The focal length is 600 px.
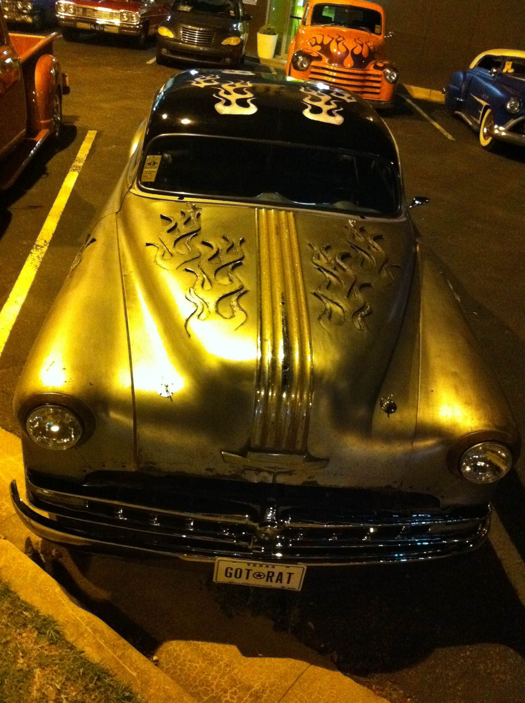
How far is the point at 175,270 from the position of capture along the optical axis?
2895 mm

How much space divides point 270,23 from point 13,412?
58.6 feet

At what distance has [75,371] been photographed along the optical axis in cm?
238

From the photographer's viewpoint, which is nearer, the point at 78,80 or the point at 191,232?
the point at 191,232

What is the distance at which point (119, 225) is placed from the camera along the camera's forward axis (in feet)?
11.1

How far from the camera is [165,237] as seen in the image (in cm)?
309

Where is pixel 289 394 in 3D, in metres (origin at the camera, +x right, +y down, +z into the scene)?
(0.11, 0.17, 2.38)

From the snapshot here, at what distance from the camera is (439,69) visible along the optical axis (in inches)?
627

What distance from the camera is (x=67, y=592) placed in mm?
2688

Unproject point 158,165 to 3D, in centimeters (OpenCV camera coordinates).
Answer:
(-62, -112, 359)

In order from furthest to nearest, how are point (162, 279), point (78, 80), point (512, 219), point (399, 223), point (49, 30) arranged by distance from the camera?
point (49, 30), point (78, 80), point (512, 219), point (399, 223), point (162, 279)

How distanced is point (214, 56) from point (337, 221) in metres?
11.0

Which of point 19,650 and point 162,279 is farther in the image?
point 162,279

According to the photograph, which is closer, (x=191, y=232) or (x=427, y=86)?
(x=191, y=232)

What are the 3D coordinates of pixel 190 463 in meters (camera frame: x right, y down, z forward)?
(-0.29, 0.44, 2.36)

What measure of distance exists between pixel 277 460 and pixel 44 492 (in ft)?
3.06

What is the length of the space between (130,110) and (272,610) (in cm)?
859

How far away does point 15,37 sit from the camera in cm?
724

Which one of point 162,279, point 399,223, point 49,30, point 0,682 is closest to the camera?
point 0,682

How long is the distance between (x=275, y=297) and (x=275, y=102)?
182 cm

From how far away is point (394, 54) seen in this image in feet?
53.0

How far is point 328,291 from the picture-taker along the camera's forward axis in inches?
112

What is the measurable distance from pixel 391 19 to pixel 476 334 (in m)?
13.9
